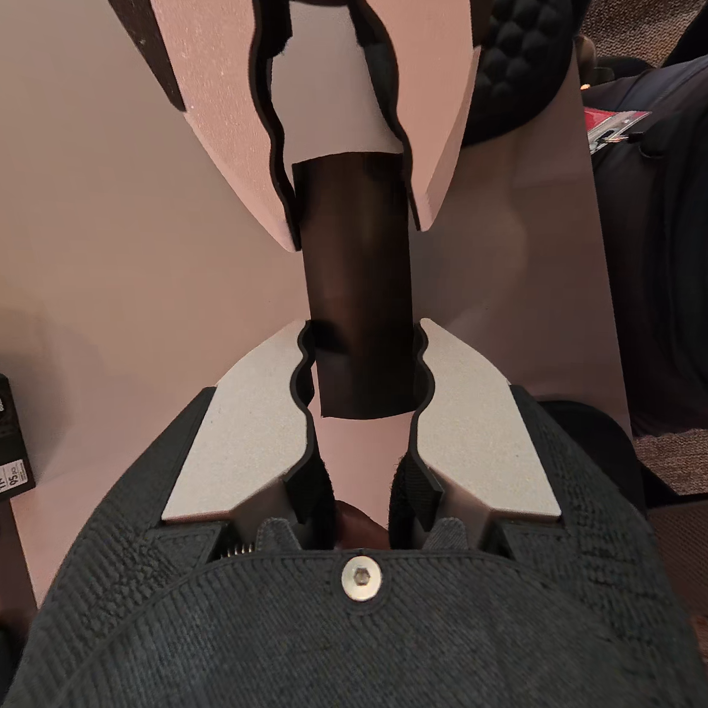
Input: Tell me if the spot at pixel (369, 492) is farther away than the spot at pixel (593, 14).
A: No
B: Yes
Output: A
Input: What's the distance from my viewpoint to the pale grey tabletop seen at (118, 252)?
A: 45 centimetres
B: 19 centimetres
C: 30 centimetres
Output: C
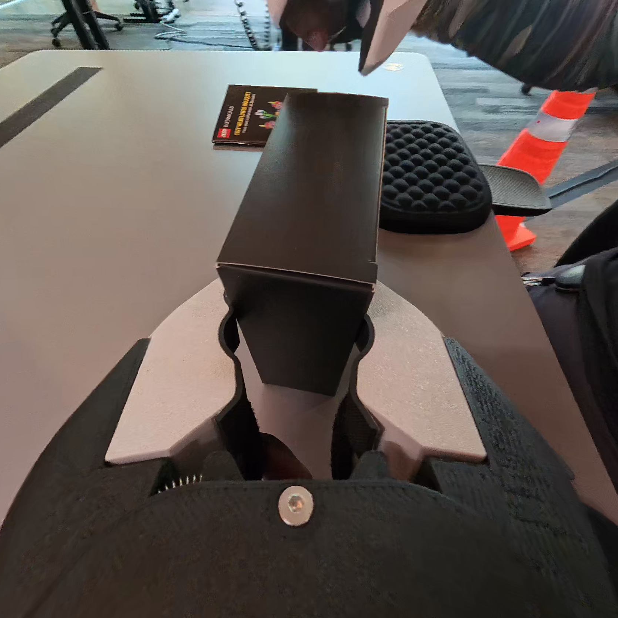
Input: Tell me if the camouflage sleeve seen at (539, 12) is farther away than the black box seen at (309, 192).
A: No
B: Yes
Output: B
Input: What's the distance from my viewpoint to the orange cone seen at (543, 150)?
A: 96 centimetres
B: 64 centimetres
C: 43 centimetres
Output: A
